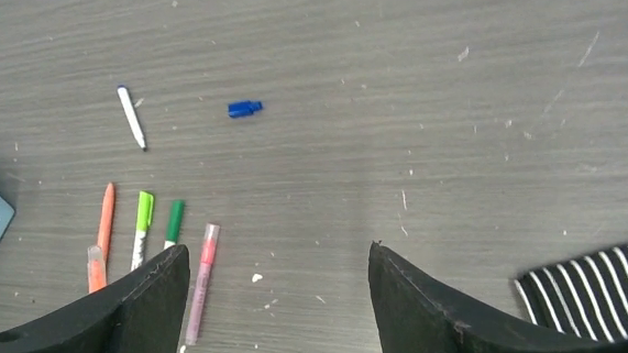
To slide the light green pen at pixel (146, 200) toward the centre of the photo, which side of it should I push, right or left?
A) right B) left

B

Camera's-eye view: which sideways move, right or left, would carry the gripper clear of the white pen at pixel (124, 96)?
A) right B) left

A

In which direction, left or right, would the white pen at pixel (124, 96) travel across the frame if it were taken away from the middle?
A) left B) right

A

